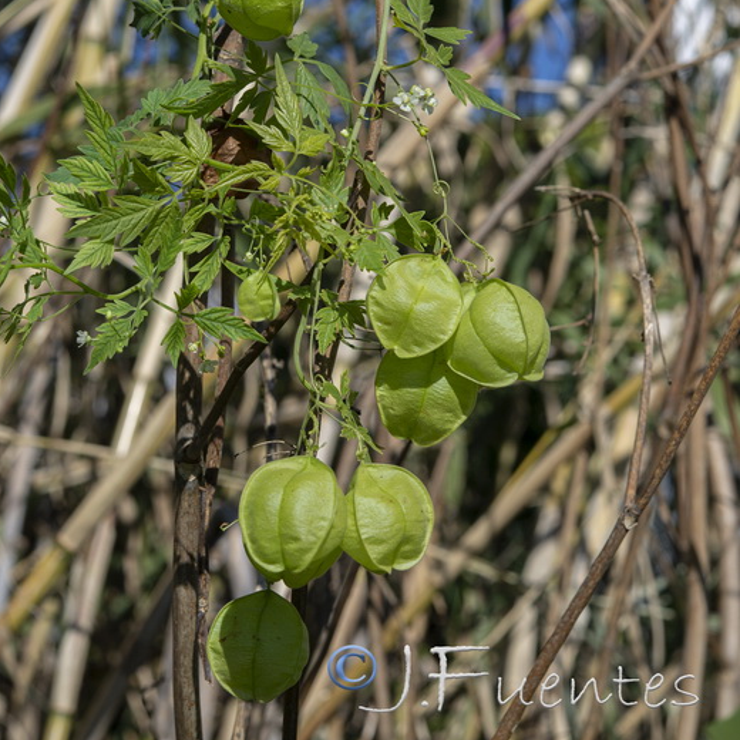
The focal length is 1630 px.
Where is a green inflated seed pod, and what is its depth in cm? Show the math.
Position in the image: (292, 520)
Edge pixels: (291, 585), (295, 456)
Size in pixels = sqrt((295 - 291)**2 + (585 - 456)**2) = 129 px
Real size ~ 3.2 cm
Distance from the camera = focal length * real size / size in pixels = 1630 * 3.2 / 129 = 40.4 cm
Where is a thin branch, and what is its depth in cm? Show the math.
Position in the image: (646, 326)
Edge pixels: (609, 192), (632, 508)
Size in pixels = sqrt((632 - 609)**2 + (508 - 192)**2) = 317 px
Real size ~ 9.6 cm
Distance from the camera = focal length * real size / size in pixels = 1630 * 9.6 / 317 = 49.4 cm
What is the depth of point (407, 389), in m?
0.42
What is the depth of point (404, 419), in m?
0.42
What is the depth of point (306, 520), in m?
0.40
